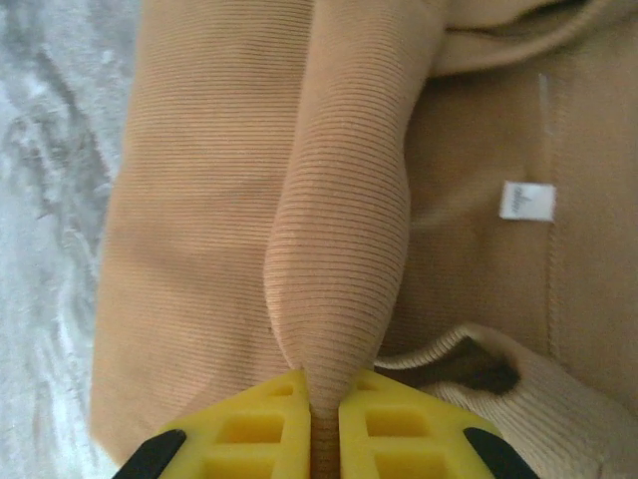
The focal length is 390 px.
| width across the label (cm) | 1.6 |
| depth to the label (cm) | 12.3 |
